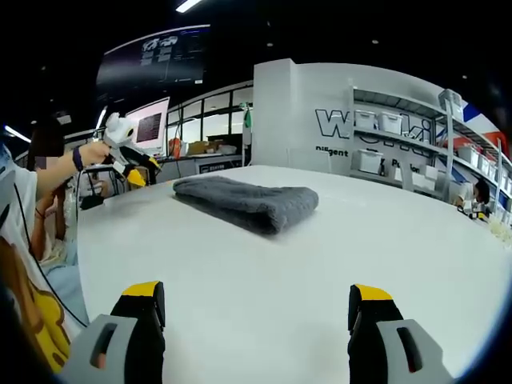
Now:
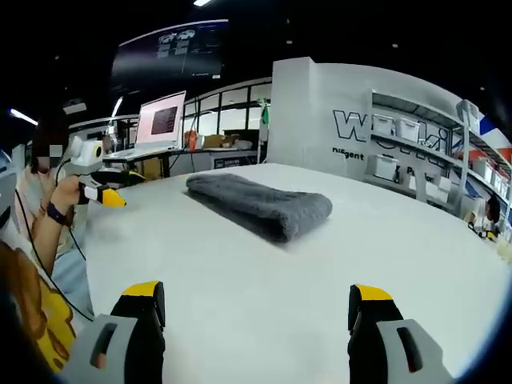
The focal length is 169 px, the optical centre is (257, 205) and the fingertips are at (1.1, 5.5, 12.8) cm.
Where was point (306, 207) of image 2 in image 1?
[293, 199]
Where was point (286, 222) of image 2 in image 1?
[273, 214]
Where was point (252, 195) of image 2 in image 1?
[239, 193]
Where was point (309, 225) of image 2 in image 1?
[297, 216]
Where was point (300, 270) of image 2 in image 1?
[292, 260]
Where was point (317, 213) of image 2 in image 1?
[304, 204]
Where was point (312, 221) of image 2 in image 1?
[300, 212]
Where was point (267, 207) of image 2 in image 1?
[255, 202]
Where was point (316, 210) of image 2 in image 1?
[303, 201]
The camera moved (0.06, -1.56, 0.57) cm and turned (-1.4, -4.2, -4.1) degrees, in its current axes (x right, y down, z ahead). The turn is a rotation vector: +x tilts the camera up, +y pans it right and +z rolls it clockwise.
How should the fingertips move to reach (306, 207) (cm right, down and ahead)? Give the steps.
Match in image 1: (293, 199)
Lens distortion: small
Without the rotation = (293, 199) rotated by (1.4, 4.2, 4.1) degrees = (307, 198)
Disparity in y = 198 - 207 = -9 px, too small to triangulate
Depth ≈ 29.1 cm
Right of the camera ≈ 8.7 cm
Down from the camera ≈ 0.3 cm
Offset = (right, down, depth) - fingertips = (8.7, 0.3, 29.1) - (1.1, 5.5, 12.8) = (7.6, -5.2, 16.3) cm
Between the fingers? no
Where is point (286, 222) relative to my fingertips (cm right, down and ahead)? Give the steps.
Match in image 1: (273, 214)
Lens distortion: too large to triangulate
Depth ≈ 24.8 cm
Right of the camera = (x - centre x) × depth / focal length = (286 - 257) × 24.8 / 169 = 4.3 cm
Down from the camera = (y - centre y) × depth / focal length = (222 - 205) × 24.8 / 169 = 2.5 cm
Offset = (right, down, depth) - fingertips = (4.3, 2.5, 24.8) - (1.1, 5.5, 12.8) = (3.2, -3.0, 12.0) cm
Between the fingers? no
